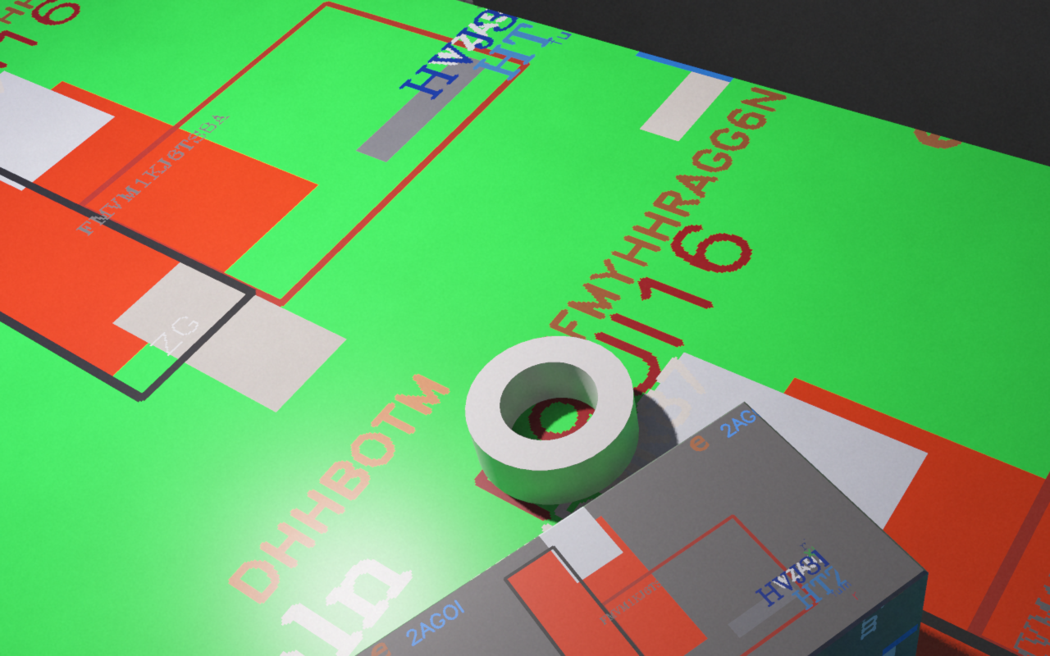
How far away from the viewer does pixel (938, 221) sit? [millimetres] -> 442 mm
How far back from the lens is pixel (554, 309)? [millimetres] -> 444 mm
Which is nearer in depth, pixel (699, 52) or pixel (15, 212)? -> pixel (15, 212)
